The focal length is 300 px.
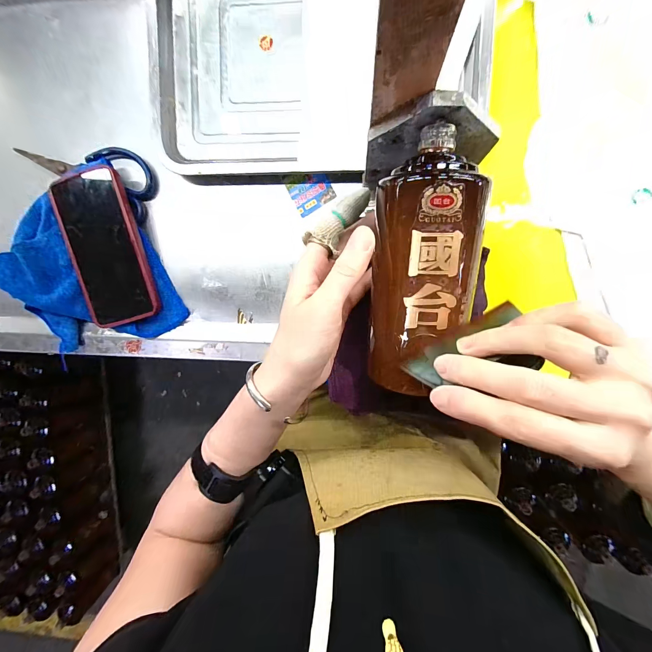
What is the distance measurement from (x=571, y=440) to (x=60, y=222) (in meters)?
0.50

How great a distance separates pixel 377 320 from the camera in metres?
0.25

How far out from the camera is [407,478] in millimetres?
211

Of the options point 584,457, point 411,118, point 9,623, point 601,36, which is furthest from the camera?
point 9,623

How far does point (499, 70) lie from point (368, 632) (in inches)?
17.89

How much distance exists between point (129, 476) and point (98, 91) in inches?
46.35

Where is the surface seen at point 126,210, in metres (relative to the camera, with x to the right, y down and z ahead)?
(-0.219, -0.128, 0.331)

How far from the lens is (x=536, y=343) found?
157mm

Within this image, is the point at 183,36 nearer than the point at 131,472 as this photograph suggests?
Yes

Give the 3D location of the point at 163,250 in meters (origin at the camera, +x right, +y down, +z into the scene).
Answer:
(-0.199, -0.092, 0.368)

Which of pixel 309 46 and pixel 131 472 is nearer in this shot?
pixel 309 46

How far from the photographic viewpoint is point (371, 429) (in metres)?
0.38

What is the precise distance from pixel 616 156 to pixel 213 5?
0.44 m

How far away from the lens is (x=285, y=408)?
23.2 centimetres

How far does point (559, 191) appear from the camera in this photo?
11.94 inches

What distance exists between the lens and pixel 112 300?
1.134 ft

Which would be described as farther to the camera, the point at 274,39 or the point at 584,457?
the point at 274,39

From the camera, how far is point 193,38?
0.33 m

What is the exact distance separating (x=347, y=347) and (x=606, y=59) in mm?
377

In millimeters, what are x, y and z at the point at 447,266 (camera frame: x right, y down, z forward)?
(82, -40, 202)

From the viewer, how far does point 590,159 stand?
297 millimetres

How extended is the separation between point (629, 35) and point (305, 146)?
1.067 ft

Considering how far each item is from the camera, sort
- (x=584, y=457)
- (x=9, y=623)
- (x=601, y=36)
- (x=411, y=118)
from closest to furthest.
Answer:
(x=584, y=457), (x=411, y=118), (x=601, y=36), (x=9, y=623)
